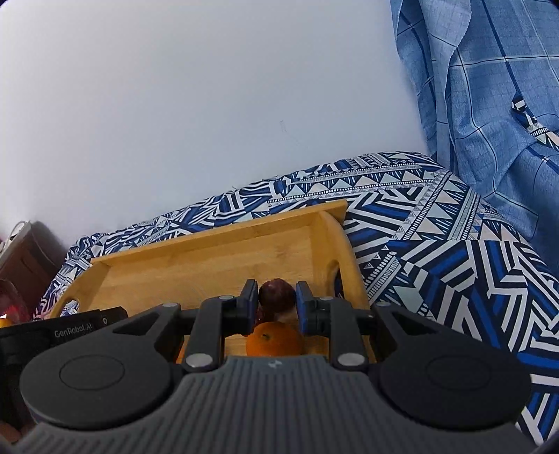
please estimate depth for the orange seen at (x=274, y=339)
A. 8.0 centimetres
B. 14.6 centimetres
B.
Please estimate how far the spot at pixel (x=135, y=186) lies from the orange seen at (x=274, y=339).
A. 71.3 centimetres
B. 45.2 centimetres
B.
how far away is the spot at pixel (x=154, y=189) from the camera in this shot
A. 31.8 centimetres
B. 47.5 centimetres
B.
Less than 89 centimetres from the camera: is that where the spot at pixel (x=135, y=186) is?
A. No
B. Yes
B.
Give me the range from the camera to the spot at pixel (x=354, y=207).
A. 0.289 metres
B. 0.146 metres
A.
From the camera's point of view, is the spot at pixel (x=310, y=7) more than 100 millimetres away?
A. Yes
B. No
A.
